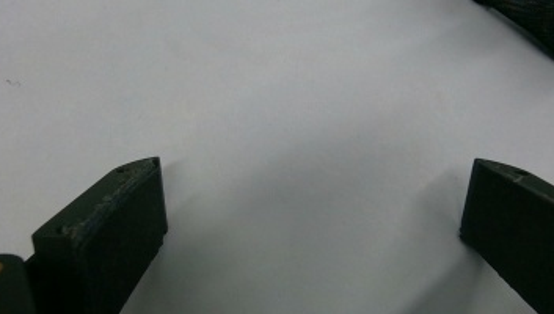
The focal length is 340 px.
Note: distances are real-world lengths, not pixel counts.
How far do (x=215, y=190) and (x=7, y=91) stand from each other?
0.276 feet

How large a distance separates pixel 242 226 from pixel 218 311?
0.021 metres

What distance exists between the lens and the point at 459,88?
0.362ft

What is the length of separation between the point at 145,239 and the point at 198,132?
0.037 metres

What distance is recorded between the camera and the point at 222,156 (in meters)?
0.101

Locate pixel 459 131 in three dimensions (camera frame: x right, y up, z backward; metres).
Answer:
(0.056, 0.008, -0.102)

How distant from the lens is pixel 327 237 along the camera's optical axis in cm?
9.0

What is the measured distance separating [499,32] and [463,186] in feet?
0.231

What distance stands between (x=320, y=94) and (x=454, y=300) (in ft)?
0.225

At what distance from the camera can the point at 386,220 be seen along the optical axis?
9.1 centimetres

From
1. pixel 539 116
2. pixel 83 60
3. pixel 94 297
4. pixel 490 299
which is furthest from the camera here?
pixel 83 60

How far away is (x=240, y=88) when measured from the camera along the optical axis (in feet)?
0.372

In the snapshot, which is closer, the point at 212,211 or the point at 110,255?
the point at 110,255

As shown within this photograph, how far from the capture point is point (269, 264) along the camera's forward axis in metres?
0.088

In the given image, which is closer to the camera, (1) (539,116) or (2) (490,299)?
(2) (490,299)

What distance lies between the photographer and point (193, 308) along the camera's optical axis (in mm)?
84

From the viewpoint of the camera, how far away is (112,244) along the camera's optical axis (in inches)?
2.59

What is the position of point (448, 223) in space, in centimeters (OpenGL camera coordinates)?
(4.6, -1.8, -9.1)

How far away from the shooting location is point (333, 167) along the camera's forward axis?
0.324ft

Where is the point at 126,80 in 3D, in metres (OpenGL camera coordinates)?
(-0.052, 0.026, -0.118)

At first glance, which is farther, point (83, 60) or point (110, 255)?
point (83, 60)

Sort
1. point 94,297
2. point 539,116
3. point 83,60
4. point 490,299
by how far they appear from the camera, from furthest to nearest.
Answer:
point 83,60, point 539,116, point 490,299, point 94,297

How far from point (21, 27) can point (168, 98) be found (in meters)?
0.077
